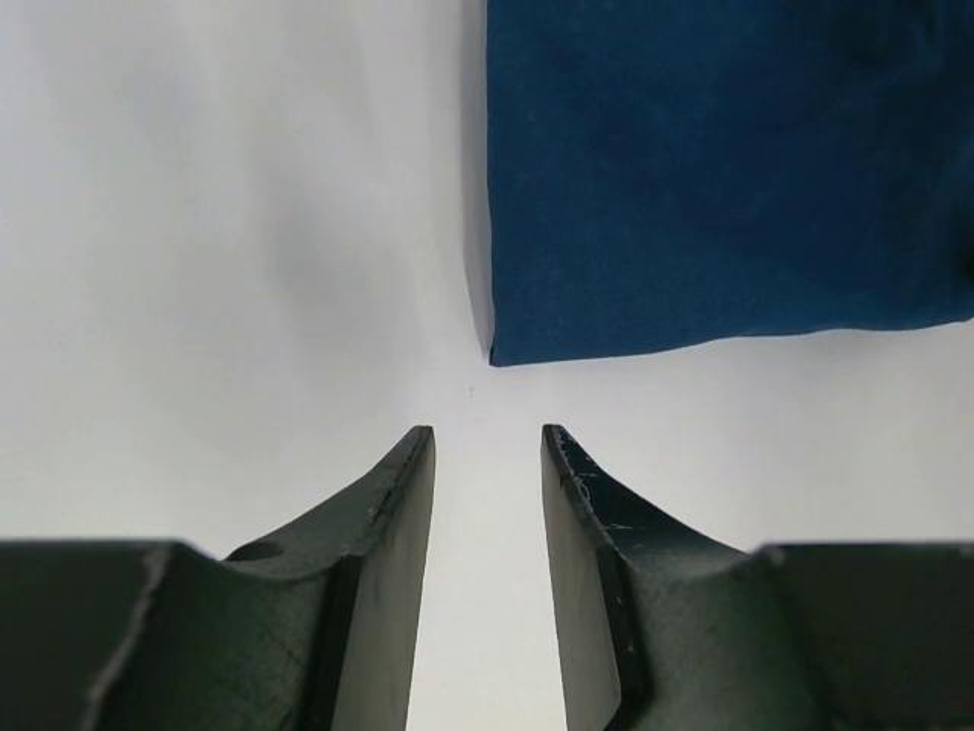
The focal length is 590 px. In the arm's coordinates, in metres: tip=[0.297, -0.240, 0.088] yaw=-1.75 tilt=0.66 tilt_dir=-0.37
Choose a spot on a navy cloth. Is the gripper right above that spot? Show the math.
Navy cloth: at (716, 168)
Going straight down, the gripper lands at: (451, 372)
Error right in the image ≈ 0.087 m
Error up in the image ≈ 0.072 m
Image right, in the arm's axes = (cos(yaw), sin(yaw)) = (cos(-1.75), sin(-1.75)) = (-0.178, -0.984)
Image up, in the arm's axes = (-sin(yaw), cos(yaw)) = (0.984, -0.178)
Move = error right · image right + error up · image up = 0.087 · (-0.178, -0.984) + 0.072 · (0.984, -0.178) = (0.055, -0.098) m
Target = tip + move = (0.297, -0.240) + (0.055, -0.098) = (0.352, -0.338) m
Length of the move = √(0.055² + (-0.098)²) = 0.112 m
Lined up (within 0.02 m)? 0.112 ≥ 0.02, so no
